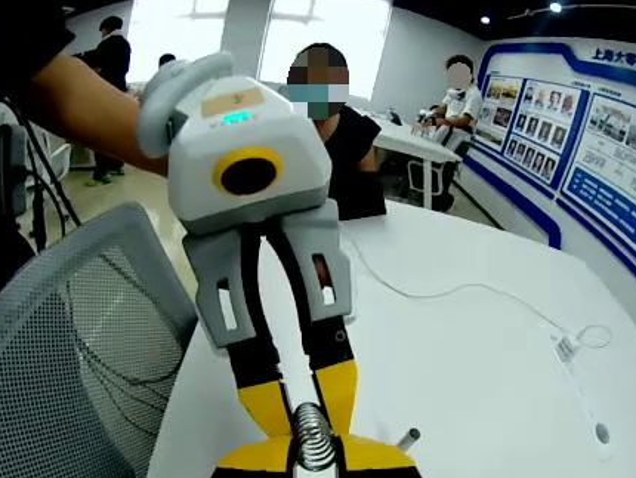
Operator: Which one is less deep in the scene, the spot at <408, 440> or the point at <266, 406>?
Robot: The point at <266, 406>
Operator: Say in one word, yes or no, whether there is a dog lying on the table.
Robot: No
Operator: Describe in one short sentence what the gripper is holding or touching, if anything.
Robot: The gripper is holding a shiny coiled metal spring between its fingertips.
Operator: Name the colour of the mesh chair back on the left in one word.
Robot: Grey
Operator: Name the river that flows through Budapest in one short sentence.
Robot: The Danube flows through Budapest.
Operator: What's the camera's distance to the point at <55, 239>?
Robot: Roughly 168.5 cm
